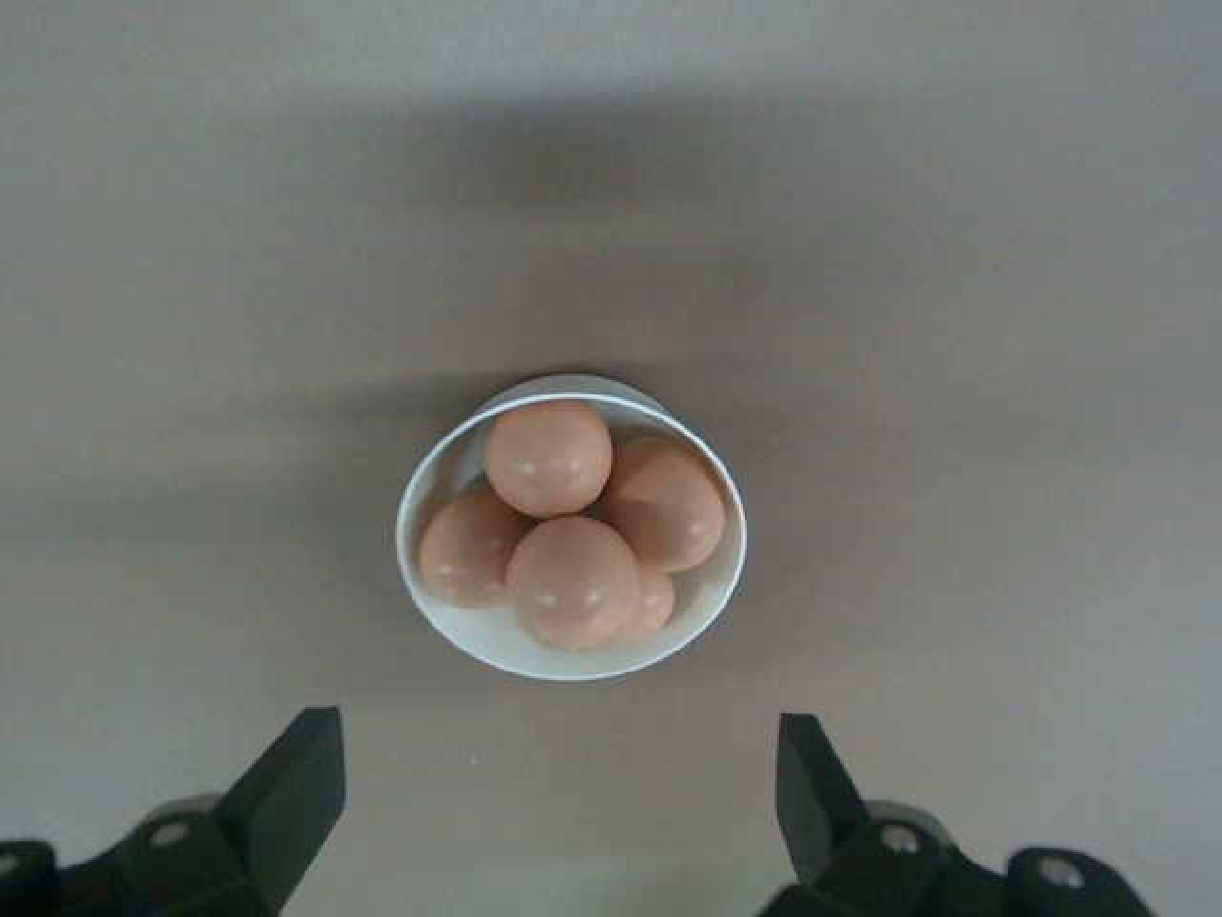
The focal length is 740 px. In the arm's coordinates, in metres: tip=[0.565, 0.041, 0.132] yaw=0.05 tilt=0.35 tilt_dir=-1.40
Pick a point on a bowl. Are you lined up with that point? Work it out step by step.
Bowl: pixel (489, 635)
Going straight down, the gripper lands at: (567, 557)
Error right in the picture ≈ -0.031 m
Error up in the picture ≈ -0.055 m
Picture right, in the arm's axes = (cos(yaw), sin(yaw)) = (cos(0.05), sin(0.05)) = (0.999, 0.050)
Picture up, in the arm's axes = (-sin(yaw), cos(yaw)) = (-0.050, 0.999)
Move = error right * picture right + error up * picture up = -0.031 * (0.999, 0.050) + (-0.055) * (-0.050, 0.999) = (-0.028, -0.056) m
New position = tip + move = (0.565, 0.041) + (-0.028, -0.056) = (0.537, -0.015) m
Length of the move = sqrt((-0.028)^2 + (-0.056)^2) = 0.063 m
Lined up (within 0.02 m)? 0.063 >= 0.02, so no
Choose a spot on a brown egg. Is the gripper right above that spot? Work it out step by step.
Brown egg: pixel (548, 447)
Going straight down, the gripper lands at: (567, 557)
Error right in the picture ≈ -0.005 m
Error up in the picture ≈ 0.028 m
Picture right, in the arm's axes = (cos(yaw), sin(yaw)) = (cos(0.05), sin(0.05)) = (0.999, 0.050)
Picture up, in the arm's axes = (-sin(yaw), cos(yaw)) = (-0.050, 0.999)
Move = error right * picture right + error up * picture up = -0.005 * (0.999, 0.050) + 0.028 * (-0.050, 0.999) = (-0.006, 0.028) m
New position = tip + move = (0.565, 0.041) + (-0.006, 0.028) = (0.559, 0.069) m
Length of the move = sqrt((-0.006)^2 + 0.028^2) = 0.029 m
Lined up (within 0.02 m)? 0.029 >= 0.02, so no
